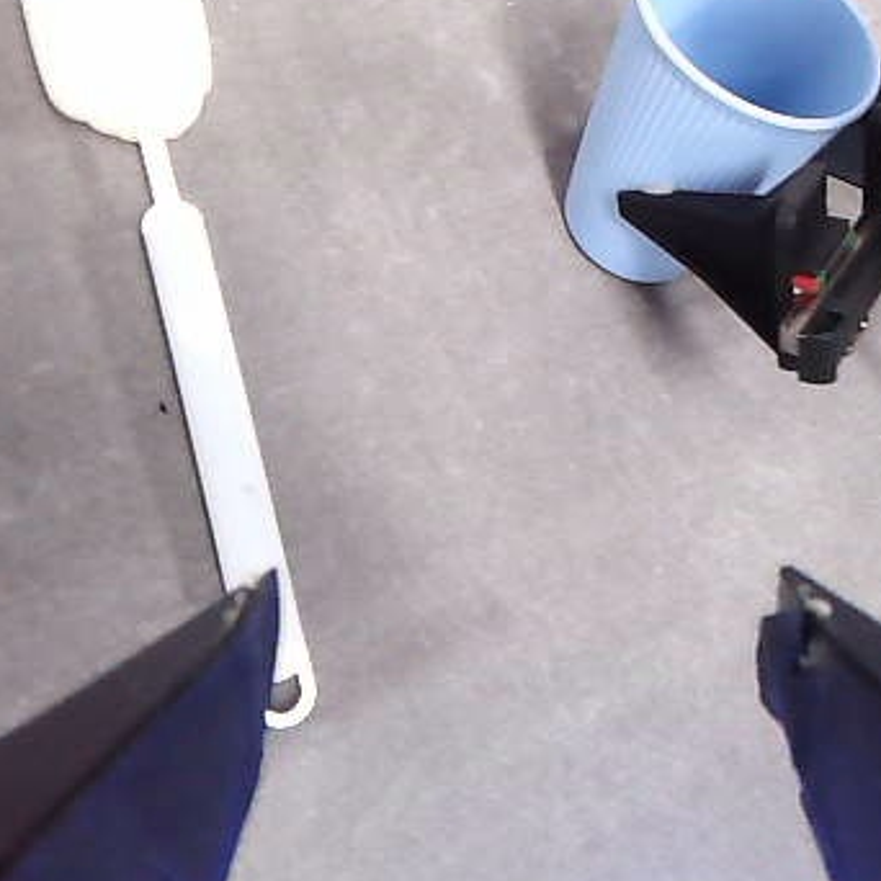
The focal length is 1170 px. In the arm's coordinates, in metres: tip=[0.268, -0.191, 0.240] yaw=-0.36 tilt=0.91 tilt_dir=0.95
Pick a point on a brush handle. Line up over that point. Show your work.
Brush handle: pixel (173, 230)
Spot straight below the gripper: (268, 861)
Error right in the image ~ -0.051 m
Error up in the image ~ 0.181 m
Image right, in the arm's axes = (cos(yaw), sin(yaw)) = (cos(-0.36), sin(-0.36)) = (0.936, -0.352)
Image up, in the arm's axes = (-sin(yaw), cos(yaw)) = (0.352, 0.936)
Move = error right * image right + error up * image up = -0.051 * (0.936, -0.352) + 0.181 * (0.352, 0.936) = (0.016, 0.187) m
New position = tip + move = (0.268, -0.191) + (0.016, 0.187) = (0.284, -0.004) m
Distance to move = sqrt(0.016**2 + 0.187**2) = 0.188 m
Lined up before moving (within 0.02 m)? 0.188 >= 0.02, so no
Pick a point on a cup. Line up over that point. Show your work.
Cup: pixel (745, 57)
Spot straight below the gripper: (268, 861)
Error right in the image ~ 0.133 m
Error up in the image ~ 0.260 m
Image right, in the arm's axes = (cos(yaw), sin(yaw)) = (cos(-0.36), sin(-0.36)) = (0.936, -0.352)
Image up, in the arm's axes = (-sin(yaw), cos(yaw)) = (0.352, 0.936)
Move = error right * image right + error up * image up = 0.133 * (0.936, -0.352) + 0.260 * (0.352, 0.936) = (0.216, 0.197) m
New position = tip + move = (0.268, -0.191) + (0.216, 0.197) = (0.484, 0.006) m
Distance to move = sqrt(0.216**2 + 0.197**2) = 0.292 m
Lined up before moving (within 0.02 m)? 0.292 >= 0.02, so no
